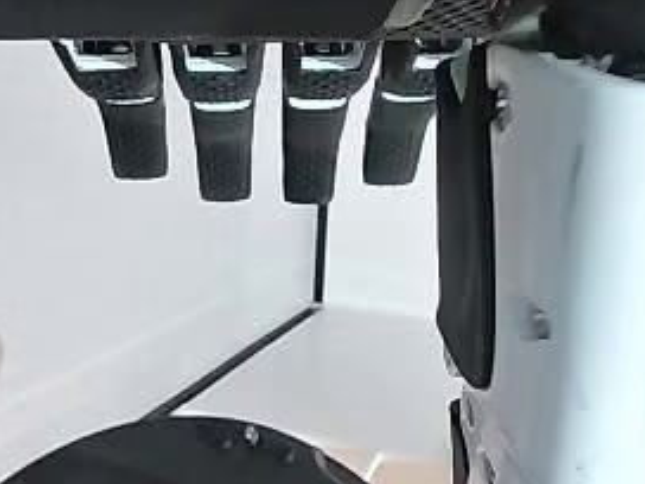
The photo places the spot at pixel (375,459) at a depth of 1.099 m.
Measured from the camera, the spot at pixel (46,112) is 0.906 m away.
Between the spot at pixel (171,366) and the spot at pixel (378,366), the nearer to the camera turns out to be the spot at pixel (171,366).
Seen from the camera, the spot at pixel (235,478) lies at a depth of 0.556 m.
